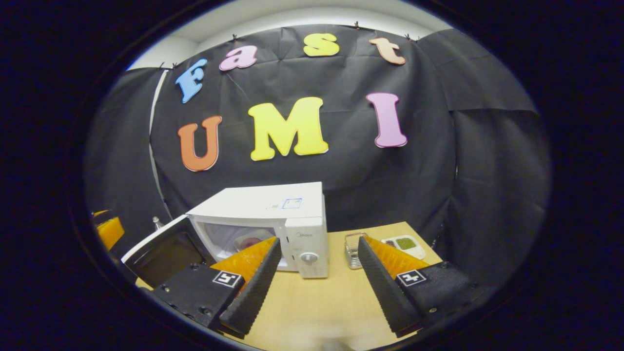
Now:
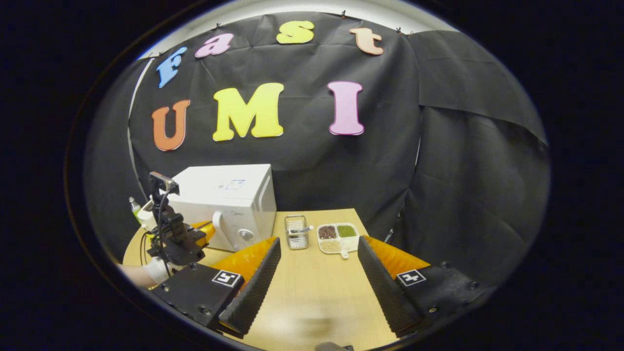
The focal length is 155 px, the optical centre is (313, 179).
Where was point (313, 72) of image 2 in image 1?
[349, 85]
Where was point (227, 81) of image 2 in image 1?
[262, 96]
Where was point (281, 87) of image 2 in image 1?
[320, 101]
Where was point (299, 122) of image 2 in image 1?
[343, 137]
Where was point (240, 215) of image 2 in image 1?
[306, 236]
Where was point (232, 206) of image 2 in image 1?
[296, 227]
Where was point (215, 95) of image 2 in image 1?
[250, 111]
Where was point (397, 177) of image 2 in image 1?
[439, 185]
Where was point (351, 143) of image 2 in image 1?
[395, 154]
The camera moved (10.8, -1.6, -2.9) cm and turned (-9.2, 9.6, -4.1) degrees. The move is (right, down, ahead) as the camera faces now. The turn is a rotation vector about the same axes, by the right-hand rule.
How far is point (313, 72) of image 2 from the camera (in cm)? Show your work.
In image 1: (349, 85)
Lens distortion: too large to triangulate
Estimated depth ≈ 53.5 cm
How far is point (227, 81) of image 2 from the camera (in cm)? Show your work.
In image 1: (262, 96)
Lens distortion: too large to triangulate
Estimated depth ≈ 50.9 cm
